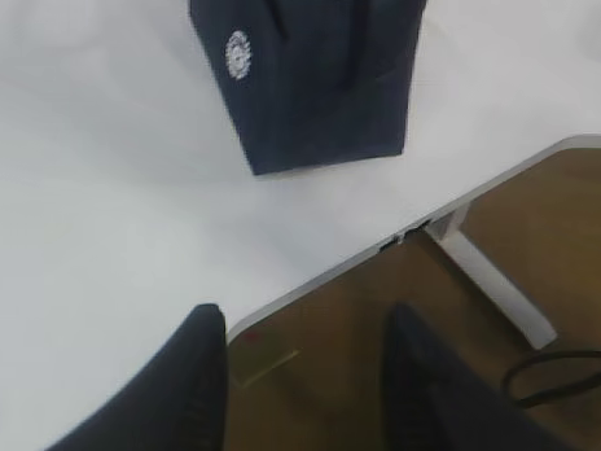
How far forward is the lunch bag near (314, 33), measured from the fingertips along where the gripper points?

26.8 centimetres from the fingertips.

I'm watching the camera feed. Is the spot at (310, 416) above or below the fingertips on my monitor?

The spot at (310, 416) appears below the fingertips in the picture.

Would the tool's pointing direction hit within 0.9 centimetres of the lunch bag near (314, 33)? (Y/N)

N.

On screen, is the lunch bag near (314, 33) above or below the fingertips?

In the camera image, the lunch bag near (314, 33) is above the fingertips.

